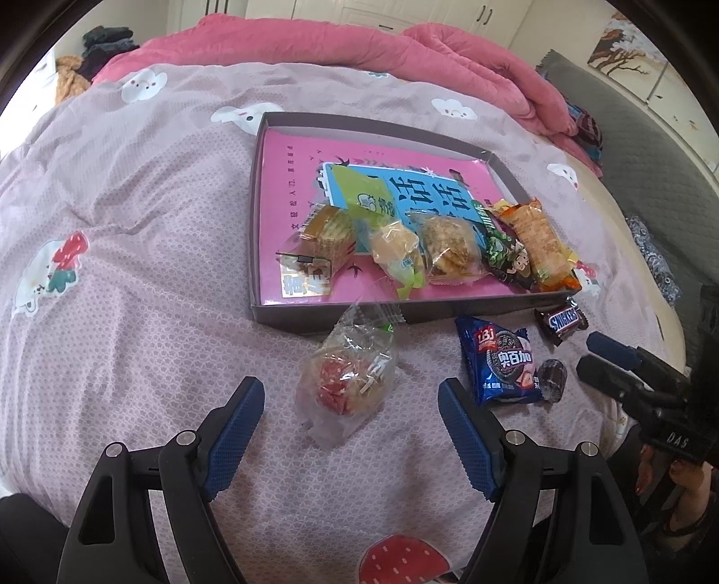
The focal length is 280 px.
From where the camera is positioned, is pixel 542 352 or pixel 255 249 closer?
pixel 255 249

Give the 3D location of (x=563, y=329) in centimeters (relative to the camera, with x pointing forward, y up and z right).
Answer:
(20.2, -2.1, 19.3)

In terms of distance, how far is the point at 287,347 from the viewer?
14.2 centimetres

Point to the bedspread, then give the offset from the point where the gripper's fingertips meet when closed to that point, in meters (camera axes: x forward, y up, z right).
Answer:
(135, 216), offset (0.034, 0.109, -0.178)

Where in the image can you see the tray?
(259, 189)

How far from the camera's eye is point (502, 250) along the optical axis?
198 mm

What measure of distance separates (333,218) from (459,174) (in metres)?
0.221

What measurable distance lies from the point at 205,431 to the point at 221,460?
11 millimetres

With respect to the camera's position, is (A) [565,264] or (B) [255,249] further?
(A) [565,264]

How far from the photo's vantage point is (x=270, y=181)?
0.681ft

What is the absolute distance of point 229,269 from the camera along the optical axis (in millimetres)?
162

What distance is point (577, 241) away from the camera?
12.50 inches

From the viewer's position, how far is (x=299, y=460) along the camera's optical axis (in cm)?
12.4

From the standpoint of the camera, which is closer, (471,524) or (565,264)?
(471,524)

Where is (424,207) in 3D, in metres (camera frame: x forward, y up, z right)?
(0.242, 0.094, 0.066)

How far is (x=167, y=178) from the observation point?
7.30 inches

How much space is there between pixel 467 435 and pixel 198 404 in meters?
0.123

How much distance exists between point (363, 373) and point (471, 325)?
0.317ft

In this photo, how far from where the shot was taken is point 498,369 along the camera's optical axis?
154 millimetres
